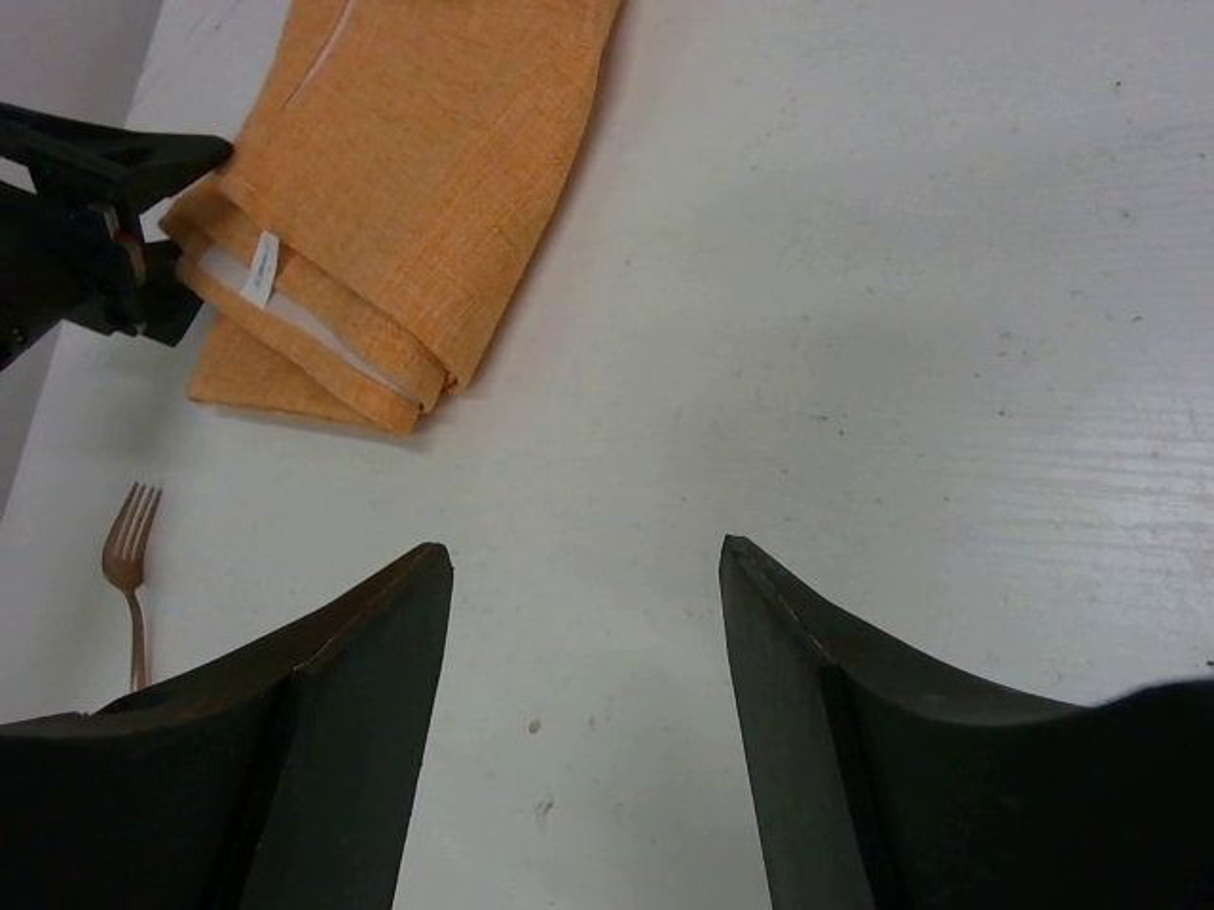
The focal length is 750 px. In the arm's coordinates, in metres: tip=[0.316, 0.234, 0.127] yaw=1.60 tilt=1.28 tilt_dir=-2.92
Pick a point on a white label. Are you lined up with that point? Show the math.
White label: pixel (258, 285)
Going straight down, the gripper lands at: (766, 614)
Gap right in the picture ~ -0.248 m
Gap up in the picture ~ 0.185 m
Picture right, in the arm's axes = (cos(yaw), sin(yaw)) = (cos(1.60), sin(1.60)) = (-0.029, 1.000)
Picture up, in the arm's axes = (-sin(yaw), cos(yaw)) = (-1.000, -0.029)
Move = gap right * picture right + gap up * picture up = -0.248 * (-0.029, 1.000) + 0.185 * (-1.000, -0.029) = (-0.178, -0.253) m
Goal = tip + move = (0.316, 0.234) + (-0.178, -0.253) = (0.138, -0.019) m
Length of the move = sqrt((-0.178)**2 + (-0.253)**2) = 0.309 m
Lined up (within 0.02 m)? 0.309 >= 0.02, so no
